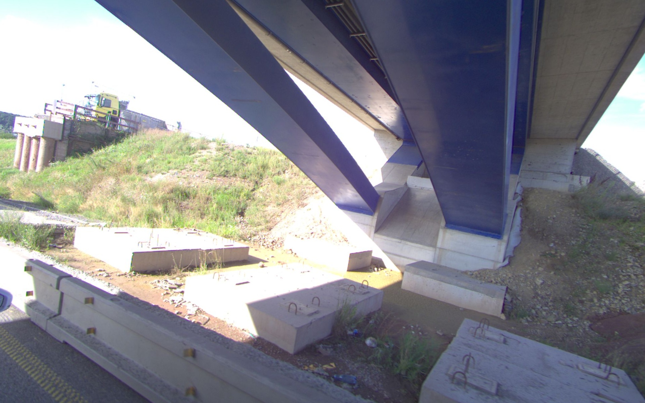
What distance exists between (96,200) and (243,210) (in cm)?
662

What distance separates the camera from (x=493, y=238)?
12.3 meters

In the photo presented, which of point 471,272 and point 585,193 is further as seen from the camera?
point 585,193

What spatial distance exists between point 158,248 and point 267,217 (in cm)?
848

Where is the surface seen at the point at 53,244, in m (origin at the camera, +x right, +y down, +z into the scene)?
(-7.21, 0.87, 8.84)

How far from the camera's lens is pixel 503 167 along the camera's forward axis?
26.0ft

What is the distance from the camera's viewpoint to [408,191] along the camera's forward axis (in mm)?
17430

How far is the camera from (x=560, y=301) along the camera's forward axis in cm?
1034

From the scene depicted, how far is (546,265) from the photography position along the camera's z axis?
38.3ft

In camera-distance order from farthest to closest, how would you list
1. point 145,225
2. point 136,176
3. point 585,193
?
point 136,176, point 585,193, point 145,225

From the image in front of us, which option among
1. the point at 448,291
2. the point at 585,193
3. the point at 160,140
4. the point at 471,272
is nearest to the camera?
the point at 448,291

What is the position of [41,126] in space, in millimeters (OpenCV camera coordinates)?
(-21334, -6110, 25021)

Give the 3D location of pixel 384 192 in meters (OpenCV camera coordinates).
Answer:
(2.72, -0.76, 14.98)

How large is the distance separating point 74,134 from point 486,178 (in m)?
30.2

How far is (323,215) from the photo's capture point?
1645 centimetres

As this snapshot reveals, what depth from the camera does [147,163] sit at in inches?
860

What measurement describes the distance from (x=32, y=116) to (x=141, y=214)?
23.9 meters

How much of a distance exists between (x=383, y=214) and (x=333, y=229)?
7.81 ft

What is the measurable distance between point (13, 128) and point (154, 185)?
2043 cm

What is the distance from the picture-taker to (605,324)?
913 cm

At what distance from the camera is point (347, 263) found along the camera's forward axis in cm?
1232

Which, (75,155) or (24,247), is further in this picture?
(75,155)

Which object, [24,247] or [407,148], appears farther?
[407,148]
